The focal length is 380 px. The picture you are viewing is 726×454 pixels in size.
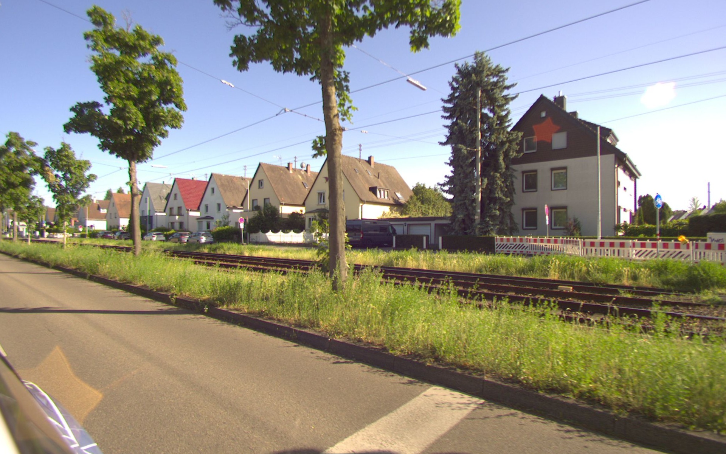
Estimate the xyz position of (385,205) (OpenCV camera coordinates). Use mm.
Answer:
(3232, -2268, 43280)

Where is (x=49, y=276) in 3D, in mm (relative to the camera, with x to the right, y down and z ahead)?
(-10270, 1653, 12588)

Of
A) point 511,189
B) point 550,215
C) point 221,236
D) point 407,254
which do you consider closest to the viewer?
point 407,254

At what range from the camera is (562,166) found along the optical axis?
88.5 ft

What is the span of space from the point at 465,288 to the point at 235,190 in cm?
5656

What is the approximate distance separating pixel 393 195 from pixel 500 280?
34508 millimetres

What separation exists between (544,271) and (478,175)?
1446cm

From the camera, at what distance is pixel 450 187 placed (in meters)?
26.9

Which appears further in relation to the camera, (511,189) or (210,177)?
(210,177)

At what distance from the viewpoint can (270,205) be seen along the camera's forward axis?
5021cm

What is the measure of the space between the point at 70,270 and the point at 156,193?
2892 inches

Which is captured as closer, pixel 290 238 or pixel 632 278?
pixel 632 278

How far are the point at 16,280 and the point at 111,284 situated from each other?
3883 mm

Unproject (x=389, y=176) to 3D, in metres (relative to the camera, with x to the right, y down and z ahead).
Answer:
(4.19, -6.19, 48.86)

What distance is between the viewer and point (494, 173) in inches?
1026

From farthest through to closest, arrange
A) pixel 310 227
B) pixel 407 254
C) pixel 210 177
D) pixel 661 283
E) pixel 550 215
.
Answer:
pixel 210 177 > pixel 310 227 > pixel 550 215 > pixel 407 254 > pixel 661 283

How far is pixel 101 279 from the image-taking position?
1103cm

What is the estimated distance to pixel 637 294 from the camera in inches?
340

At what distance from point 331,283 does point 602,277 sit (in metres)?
7.61

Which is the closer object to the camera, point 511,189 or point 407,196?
point 511,189

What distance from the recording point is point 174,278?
9.19 metres

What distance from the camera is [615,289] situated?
31.3 feet

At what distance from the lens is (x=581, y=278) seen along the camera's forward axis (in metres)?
10.9
